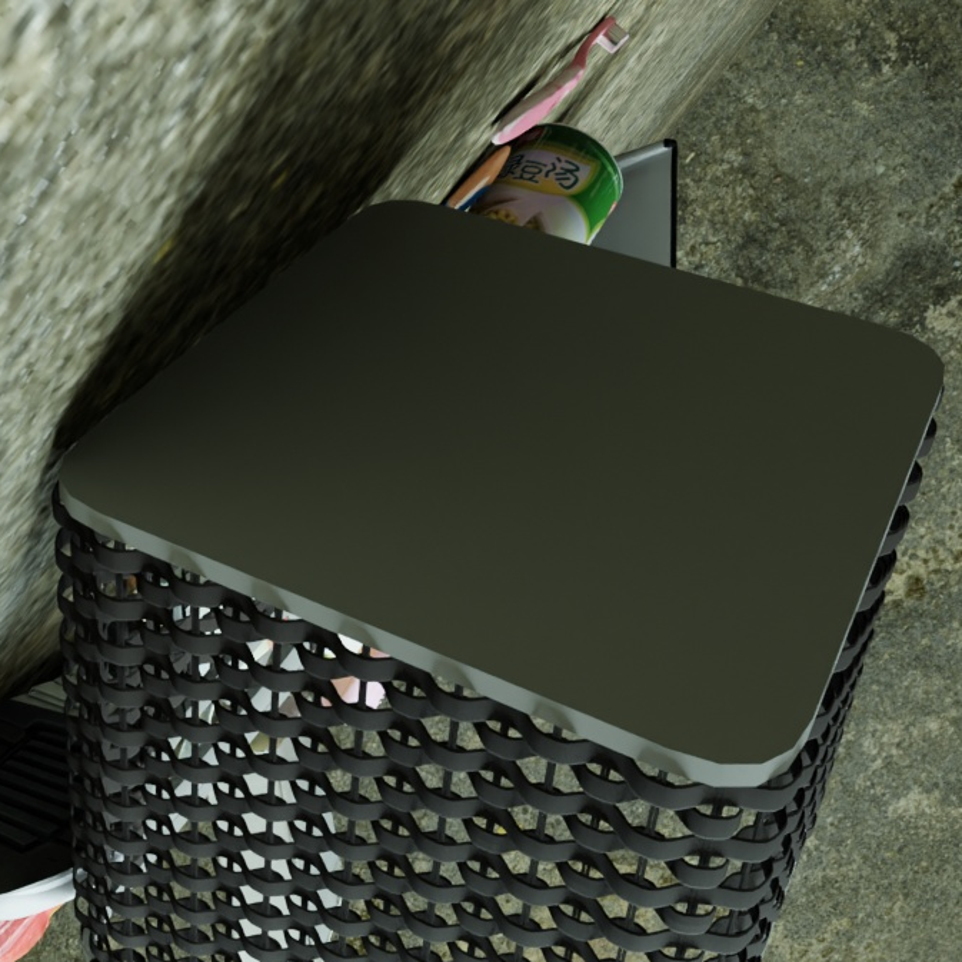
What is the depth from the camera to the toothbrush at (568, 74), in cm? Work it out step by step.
Opposite edges: (497, 145), (619, 25)
Real size across the line of sight ~ 8.8 cm
Size in the image = sqrt((619 - 497)**2 + (145 - 25)**2) = 171 px
Focal length ~ 1310 px
Depth = focal length * real size / size in the image = 1310 * 8.8 / 171 = 67.4 cm
